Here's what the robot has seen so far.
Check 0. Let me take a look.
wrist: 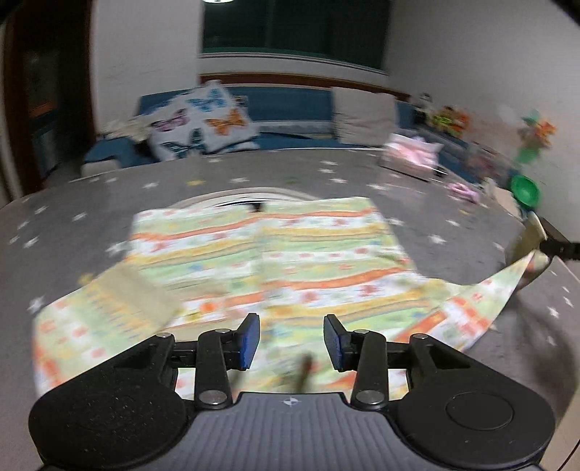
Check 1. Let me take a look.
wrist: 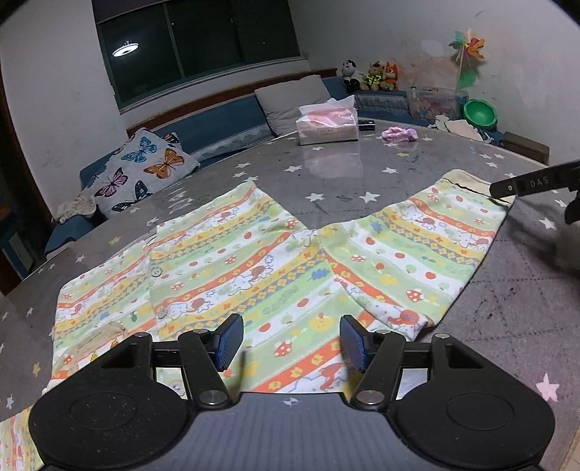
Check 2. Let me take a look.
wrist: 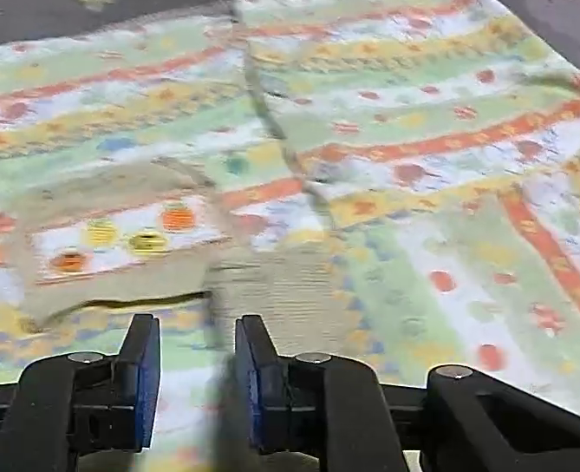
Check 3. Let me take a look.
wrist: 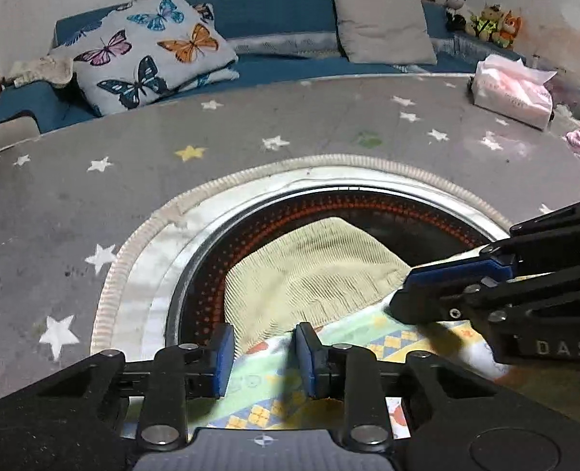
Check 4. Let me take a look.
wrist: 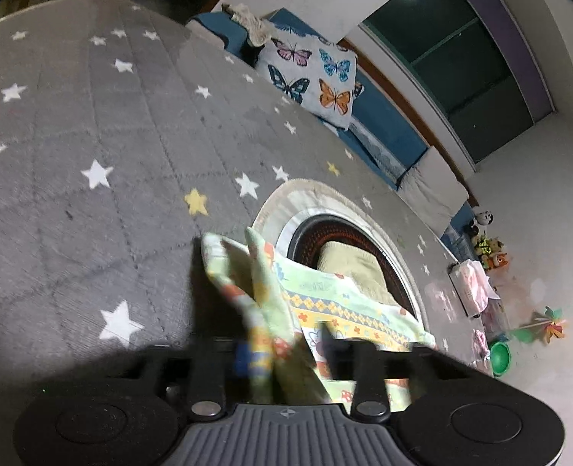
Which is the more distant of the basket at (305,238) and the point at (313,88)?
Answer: The point at (313,88).
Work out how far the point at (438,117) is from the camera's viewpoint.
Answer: 2.261 meters.
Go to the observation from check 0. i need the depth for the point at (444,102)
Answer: 1.909 meters.
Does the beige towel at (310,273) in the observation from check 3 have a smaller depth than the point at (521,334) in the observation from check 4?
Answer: Yes.
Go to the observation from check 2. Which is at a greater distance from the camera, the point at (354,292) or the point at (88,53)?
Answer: The point at (88,53).
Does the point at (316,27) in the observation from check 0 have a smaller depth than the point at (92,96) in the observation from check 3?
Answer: No.
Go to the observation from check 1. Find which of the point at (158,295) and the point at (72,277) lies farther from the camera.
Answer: The point at (72,277).
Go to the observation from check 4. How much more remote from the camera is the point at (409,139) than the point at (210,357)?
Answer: 1.720 meters.
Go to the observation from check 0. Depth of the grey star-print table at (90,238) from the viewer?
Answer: 0.302 meters.
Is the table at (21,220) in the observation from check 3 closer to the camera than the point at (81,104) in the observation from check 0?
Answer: Yes.
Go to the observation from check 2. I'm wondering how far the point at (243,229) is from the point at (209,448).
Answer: 0.095 meters.
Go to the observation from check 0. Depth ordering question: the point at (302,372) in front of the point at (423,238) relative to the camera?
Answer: Yes.
